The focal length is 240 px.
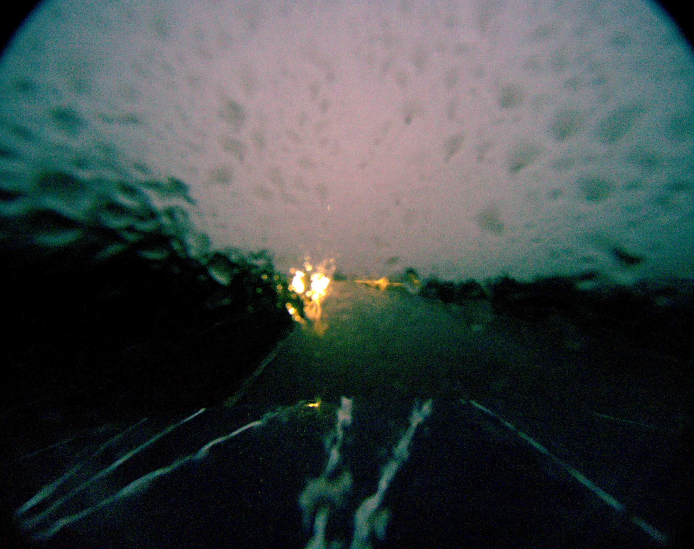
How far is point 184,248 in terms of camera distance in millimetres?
7940

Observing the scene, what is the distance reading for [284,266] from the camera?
103 ft

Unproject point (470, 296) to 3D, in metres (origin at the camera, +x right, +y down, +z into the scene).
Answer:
(5.49, 0.88, 10.98)

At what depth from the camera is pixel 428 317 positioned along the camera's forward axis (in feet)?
29.6

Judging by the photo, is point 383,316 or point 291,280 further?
point 291,280

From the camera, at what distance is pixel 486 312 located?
9970 millimetres

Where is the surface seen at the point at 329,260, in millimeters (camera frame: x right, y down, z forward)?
(-253, -227, 3254)

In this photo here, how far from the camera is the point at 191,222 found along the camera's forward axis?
980 centimetres

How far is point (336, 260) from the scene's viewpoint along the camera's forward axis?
3.08 m

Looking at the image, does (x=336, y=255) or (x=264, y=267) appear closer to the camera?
(x=336, y=255)

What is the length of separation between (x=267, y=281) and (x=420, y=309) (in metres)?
22.4

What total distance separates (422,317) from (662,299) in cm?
5996

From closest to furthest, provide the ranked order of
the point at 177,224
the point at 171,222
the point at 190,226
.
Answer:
the point at 171,222
the point at 177,224
the point at 190,226

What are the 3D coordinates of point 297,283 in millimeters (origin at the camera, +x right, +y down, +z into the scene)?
(-12689, 1621, 61173)

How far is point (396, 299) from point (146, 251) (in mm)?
12635

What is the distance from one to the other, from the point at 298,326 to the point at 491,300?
7.40 meters

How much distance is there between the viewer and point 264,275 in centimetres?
2841

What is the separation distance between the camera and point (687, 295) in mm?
40311

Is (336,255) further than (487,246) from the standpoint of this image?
Yes

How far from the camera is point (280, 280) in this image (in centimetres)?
3078

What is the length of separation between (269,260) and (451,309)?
2550cm

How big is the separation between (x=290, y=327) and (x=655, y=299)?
64091 millimetres

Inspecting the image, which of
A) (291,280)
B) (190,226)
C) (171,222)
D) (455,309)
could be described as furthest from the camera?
(291,280)
